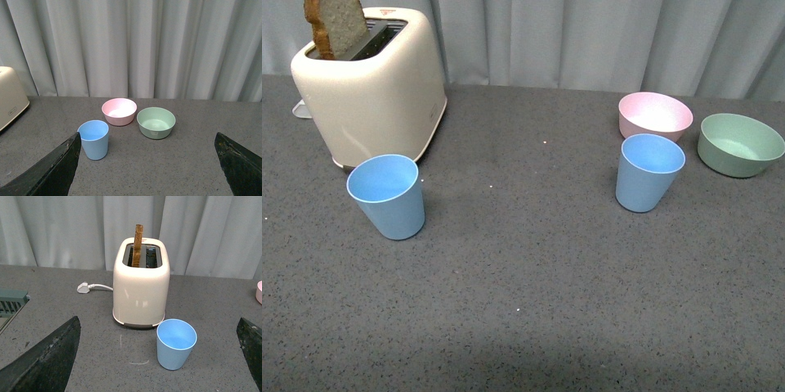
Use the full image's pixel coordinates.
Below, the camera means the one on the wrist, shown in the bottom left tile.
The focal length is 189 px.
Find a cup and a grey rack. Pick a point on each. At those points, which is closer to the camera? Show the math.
Cup: at (176, 343), depth ≈ 41.3 cm
Grey rack: at (4, 305), depth ≈ 57.6 cm
Compare the depths: 41.3 < 57.6
Closer: cup
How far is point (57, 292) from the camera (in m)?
0.596
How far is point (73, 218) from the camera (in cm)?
62.2
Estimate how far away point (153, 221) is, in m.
0.635
